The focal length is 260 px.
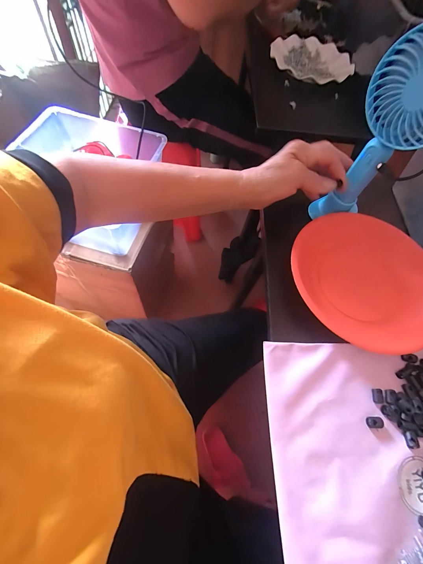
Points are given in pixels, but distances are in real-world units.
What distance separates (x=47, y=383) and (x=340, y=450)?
270 millimetres

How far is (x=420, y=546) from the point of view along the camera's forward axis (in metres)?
0.225

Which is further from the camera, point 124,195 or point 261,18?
point 261,18

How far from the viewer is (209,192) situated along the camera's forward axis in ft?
1.067

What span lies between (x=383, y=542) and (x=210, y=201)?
0.386 metres

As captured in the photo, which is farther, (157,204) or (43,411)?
(157,204)

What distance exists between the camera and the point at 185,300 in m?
1.198

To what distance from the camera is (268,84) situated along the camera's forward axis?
568 millimetres

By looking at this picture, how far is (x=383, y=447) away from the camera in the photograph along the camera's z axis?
258 mm

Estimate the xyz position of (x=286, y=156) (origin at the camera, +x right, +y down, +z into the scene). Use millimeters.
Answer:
(89, -149, 304)

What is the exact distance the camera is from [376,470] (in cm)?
24.7

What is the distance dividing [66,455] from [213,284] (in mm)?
1042

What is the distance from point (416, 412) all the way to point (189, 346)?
1.045ft

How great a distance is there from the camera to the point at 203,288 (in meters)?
1.191

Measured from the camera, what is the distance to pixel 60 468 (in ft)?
0.482

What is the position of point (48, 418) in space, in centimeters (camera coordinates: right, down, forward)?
(-9.5, 7.9, 14.9)

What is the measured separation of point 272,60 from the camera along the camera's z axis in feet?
1.858

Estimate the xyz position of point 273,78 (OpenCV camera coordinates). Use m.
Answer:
(0.136, -0.450, 0.564)

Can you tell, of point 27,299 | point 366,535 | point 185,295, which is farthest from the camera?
point 185,295

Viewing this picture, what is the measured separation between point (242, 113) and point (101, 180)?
3.463 feet

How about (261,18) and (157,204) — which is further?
(261,18)

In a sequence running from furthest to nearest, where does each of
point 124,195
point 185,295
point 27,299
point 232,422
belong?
1. point 185,295
2. point 232,422
3. point 124,195
4. point 27,299

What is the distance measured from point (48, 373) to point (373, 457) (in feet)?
0.991
